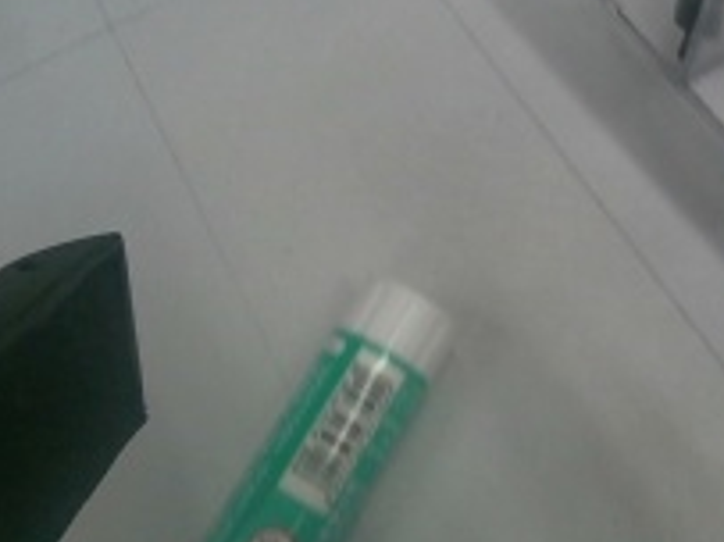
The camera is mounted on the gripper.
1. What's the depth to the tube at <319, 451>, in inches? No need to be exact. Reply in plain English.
From the lens, the tube at <319, 451> is about 6 inches away.
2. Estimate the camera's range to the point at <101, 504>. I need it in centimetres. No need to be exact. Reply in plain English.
From where the picture was taken, the point at <101, 504> is about 19 centimetres away.
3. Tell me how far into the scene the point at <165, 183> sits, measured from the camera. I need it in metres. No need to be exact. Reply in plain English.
The z-distance from the camera to the point at <165, 183> is 0.22 metres.
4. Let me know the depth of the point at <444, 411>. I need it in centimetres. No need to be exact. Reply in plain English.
In camera coordinates, the point at <444, 411> has a depth of 18 centimetres.
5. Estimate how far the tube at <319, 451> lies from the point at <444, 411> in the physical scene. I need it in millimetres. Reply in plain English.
Taking depth into account, the point at <444, 411> and the tube at <319, 451> are 36 millimetres apart.
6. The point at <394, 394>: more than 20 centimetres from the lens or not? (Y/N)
N
